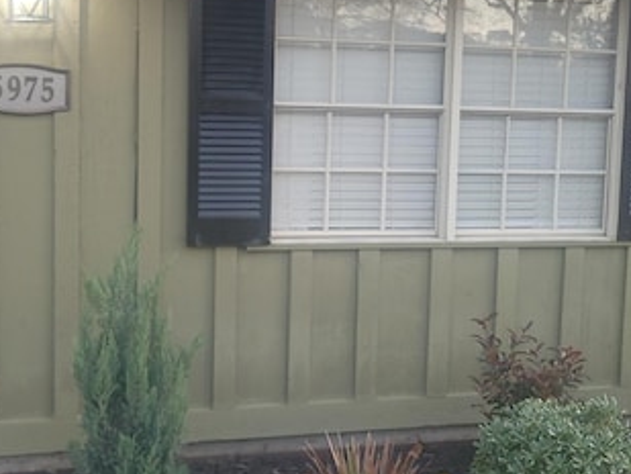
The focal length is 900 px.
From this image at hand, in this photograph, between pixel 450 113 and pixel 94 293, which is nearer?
pixel 94 293

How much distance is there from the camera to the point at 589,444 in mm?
3205

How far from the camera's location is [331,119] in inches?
161

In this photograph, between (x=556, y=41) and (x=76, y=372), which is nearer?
(x=76, y=372)

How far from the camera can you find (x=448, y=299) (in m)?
4.31

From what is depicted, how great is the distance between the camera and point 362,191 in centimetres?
420

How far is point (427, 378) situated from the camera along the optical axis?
4.33 metres

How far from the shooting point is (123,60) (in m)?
3.69

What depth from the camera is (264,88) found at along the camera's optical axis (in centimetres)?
385

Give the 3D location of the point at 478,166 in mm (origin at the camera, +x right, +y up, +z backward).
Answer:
(765, 336, -4359)

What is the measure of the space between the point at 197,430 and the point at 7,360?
88 centimetres

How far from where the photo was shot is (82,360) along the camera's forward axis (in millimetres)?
3078

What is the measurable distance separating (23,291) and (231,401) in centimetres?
104

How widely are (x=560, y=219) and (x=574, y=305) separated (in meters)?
0.42

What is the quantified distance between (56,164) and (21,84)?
1.17 feet

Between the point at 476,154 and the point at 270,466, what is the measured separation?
5.69 ft

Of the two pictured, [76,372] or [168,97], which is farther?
[168,97]

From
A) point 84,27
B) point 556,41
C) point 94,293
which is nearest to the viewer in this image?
point 94,293

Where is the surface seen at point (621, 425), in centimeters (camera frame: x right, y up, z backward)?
(110, -68, -343)

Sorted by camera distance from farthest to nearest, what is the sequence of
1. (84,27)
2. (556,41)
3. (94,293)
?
(556,41) → (84,27) → (94,293)

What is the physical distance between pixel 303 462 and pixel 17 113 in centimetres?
194

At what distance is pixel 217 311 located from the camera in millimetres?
3925

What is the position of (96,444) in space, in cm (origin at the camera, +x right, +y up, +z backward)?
(-77, -73, -311)
